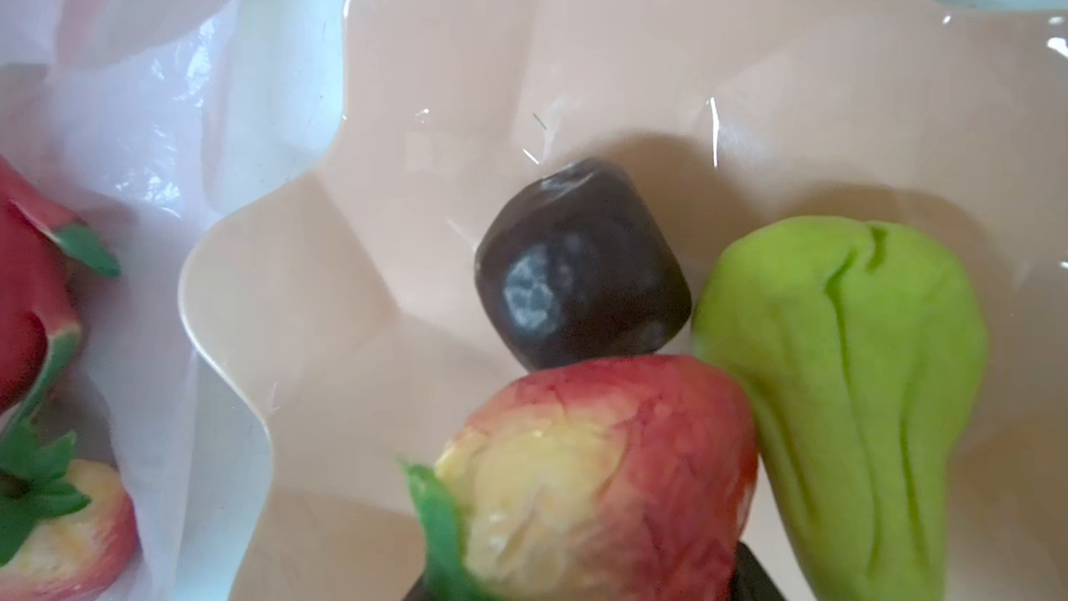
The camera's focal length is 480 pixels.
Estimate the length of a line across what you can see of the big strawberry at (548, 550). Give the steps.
Physical span: about 5.8 cm
Edge pixels: (426, 568), (743, 524)
Apparent span = sqrt((743 - 426)^2 + (568 - 524)^2) = 320 px
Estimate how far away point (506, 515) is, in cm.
7.7
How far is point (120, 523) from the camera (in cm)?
18.5
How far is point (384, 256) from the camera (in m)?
0.157
